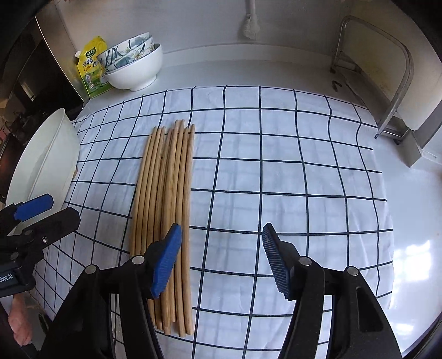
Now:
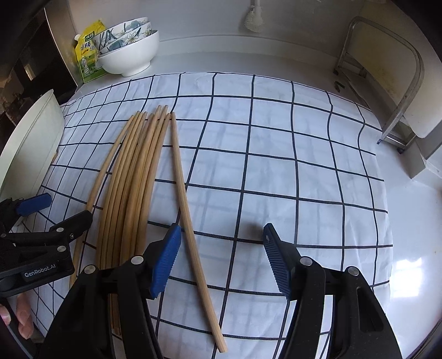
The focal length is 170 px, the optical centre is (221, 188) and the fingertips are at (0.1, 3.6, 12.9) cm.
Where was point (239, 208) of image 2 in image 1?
[260, 206]
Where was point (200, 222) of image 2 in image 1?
[229, 221]
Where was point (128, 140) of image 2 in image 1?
[152, 155]
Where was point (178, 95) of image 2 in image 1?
[192, 109]
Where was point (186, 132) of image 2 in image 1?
[206, 144]
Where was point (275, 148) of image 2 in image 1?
[284, 154]
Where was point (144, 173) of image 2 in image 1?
[173, 184]
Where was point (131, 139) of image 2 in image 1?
[155, 153]
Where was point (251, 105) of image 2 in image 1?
[260, 115]
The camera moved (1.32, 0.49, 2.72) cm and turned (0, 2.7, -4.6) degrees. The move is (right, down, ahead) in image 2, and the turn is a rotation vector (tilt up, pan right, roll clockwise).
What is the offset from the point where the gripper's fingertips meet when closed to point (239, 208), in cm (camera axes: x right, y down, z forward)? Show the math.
Match in image 1: (260, 206)
Lens distortion: too large to triangulate
Depth ≈ 13.4 cm
Right of the camera = (x - centre x) · depth / focal length = (239 - 221) · 13.4 / 170 = 1.4 cm
Down from the camera = (y - centre y) · depth / focal length = (208 - 188) · 13.4 / 170 = 1.6 cm
Offset = (right, down, depth) - fingertips = (1.4, 1.6, 13.4) - (0.1, 3.6, 12.9) = (1.3, -2.0, 0.5) cm
Between the fingers? no
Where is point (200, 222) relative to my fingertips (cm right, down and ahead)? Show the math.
Match in image 1: (229, 221)
Lens distortion: small
Without the rotation = (229, 221) rotated by (0, -2.7, 4.6) degrees = (218, 221)
Disparity in x = 218 - 200 = 18 px
Pixels from centre = 218 - 221 = -3 px
Depth = (focal length · move right - pixels from centre · move ahead) / disparity = (170 · 1.32 - (-3) · 2.72) / 18 = (224.4 - (-8.16)) / 18 = 232.56 / 18 = 12.9 cm
Right of the camera = (x - centre x) · depth / focal length = (200 - 221) · 12.9 / 170 = -1.6 cm
Down from the camera = (y - centre y) · depth / focal length = (222 - 188) · 12.9 / 170 = 2.6 cm
Offset = (right, down, depth) - fingertips = (-1.6, 2.6, 12.9) - (0.1, 3.6, 12.9) = (-1.7, -1.0, 0.0) cm
Between the fingers? maybe
